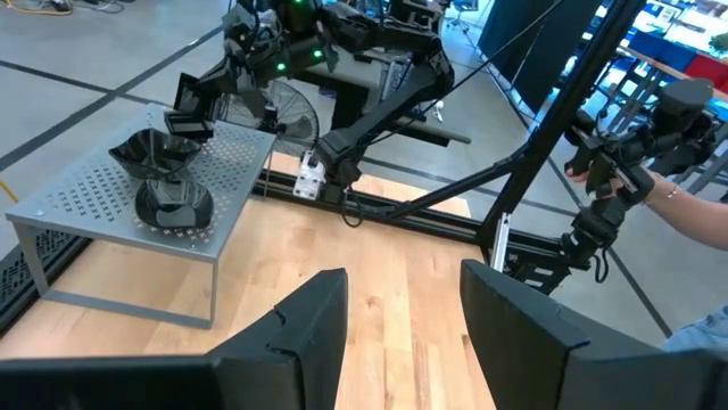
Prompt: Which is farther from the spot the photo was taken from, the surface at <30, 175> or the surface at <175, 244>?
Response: the surface at <30, 175>

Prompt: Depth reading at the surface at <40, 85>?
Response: approx. 7.4ft

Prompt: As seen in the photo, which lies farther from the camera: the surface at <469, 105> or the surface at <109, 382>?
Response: the surface at <469, 105>

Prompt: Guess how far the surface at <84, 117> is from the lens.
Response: approx. 7.0ft

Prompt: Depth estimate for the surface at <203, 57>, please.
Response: approx. 10.4ft

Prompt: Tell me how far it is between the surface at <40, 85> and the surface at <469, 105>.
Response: approx. 11.9ft

